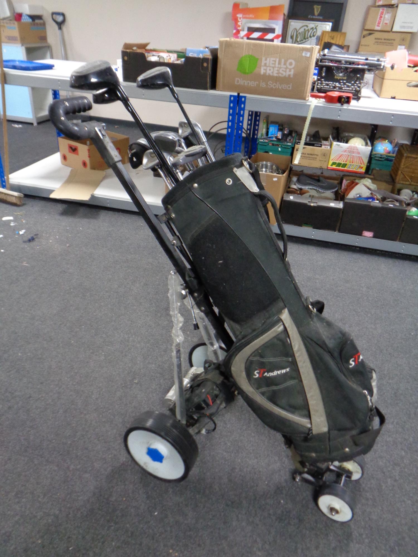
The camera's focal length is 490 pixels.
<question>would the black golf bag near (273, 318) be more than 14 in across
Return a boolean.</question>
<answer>false</answer>
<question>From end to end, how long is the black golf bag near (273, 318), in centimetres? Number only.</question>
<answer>83</answer>
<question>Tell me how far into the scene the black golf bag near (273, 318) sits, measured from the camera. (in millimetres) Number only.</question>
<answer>1235</answer>
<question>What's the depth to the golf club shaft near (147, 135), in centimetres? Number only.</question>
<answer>124</answer>
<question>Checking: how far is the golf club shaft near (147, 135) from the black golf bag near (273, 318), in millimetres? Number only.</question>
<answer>560</answer>
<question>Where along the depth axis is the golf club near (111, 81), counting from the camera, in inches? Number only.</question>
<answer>46</answer>
